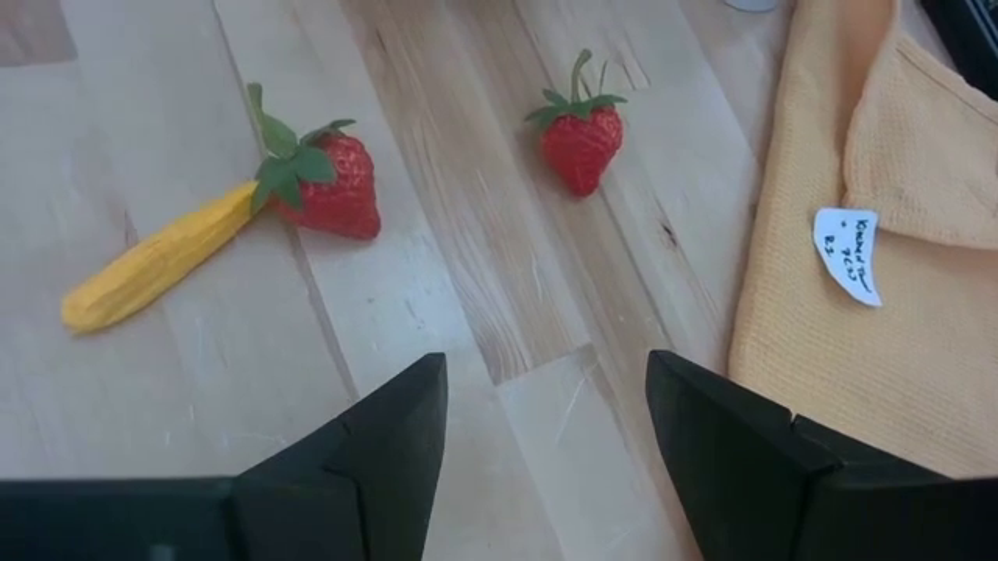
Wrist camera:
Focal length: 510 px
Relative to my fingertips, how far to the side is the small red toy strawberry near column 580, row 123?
Right 18 millimeters
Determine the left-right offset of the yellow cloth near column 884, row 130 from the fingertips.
Right 195 millimeters
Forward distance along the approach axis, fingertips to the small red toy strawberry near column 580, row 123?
100 millimeters
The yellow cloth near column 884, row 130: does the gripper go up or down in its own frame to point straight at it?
Up
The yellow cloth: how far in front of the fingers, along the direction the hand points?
186 millimeters
